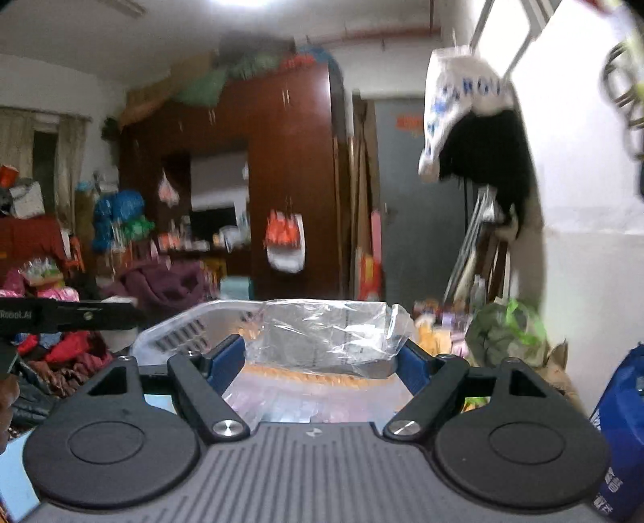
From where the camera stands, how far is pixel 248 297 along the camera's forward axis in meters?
2.53

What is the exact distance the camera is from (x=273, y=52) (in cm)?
235.7

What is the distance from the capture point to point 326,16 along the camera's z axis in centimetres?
226.6

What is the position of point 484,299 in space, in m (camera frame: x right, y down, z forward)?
(0.837, 0.153, 1.355)

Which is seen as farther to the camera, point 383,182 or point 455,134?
point 383,182

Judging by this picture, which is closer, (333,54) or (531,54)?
(531,54)

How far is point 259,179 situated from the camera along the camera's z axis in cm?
249.7

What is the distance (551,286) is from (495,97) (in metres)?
0.83

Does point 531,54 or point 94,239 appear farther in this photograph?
point 94,239

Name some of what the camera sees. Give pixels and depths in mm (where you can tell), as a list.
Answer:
- white slotted plastic basket (173, 322)
- blue bag (620, 423)
- green bag (507, 334)
- crinkled clear bag (322, 342)
- dark-red wardrobe (290, 181): 2423 mm

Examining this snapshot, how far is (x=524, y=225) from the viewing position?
1.07 meters

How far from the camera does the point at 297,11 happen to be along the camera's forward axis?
2.18 m

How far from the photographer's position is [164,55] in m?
2.58

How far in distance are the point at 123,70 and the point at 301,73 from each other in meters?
2.57

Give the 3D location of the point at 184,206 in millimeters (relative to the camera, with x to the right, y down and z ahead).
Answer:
(-1555, -722, 3190)

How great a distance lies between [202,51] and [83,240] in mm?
2635

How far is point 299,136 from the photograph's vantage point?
2332 millimetres

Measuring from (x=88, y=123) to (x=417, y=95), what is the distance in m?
3.94
